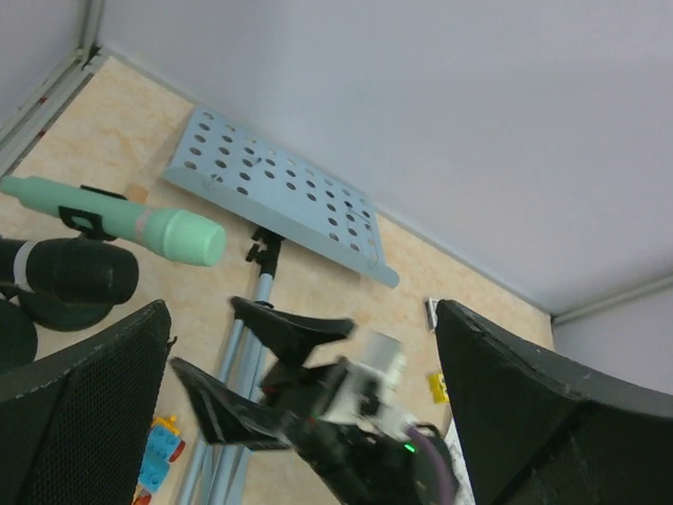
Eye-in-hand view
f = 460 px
> how far away is point (654,64) from the camera in this shot
Give it in mm.
The camera is 675 millimeters from point (654,64).
> distance camera point (576,65)
Give it in mm.
Roughly 689 millimeters.
> Next: point (588,73) or point (510,264), which is closer to the camera?
Point (588,73) is nearer.
> depth of point (628,271)
Give it in mm.
About 1022 millimeters.
> Need depth of point (385,287) from the camera. Give it in mm.
860 millimeters.
> depth of point (45,85)
Give it in mm.
Roughly 667 millimeters from the viewpoint.
> Point (45,85) to point (628,271), how far in mm?
Straight line: 1175 millimeters.
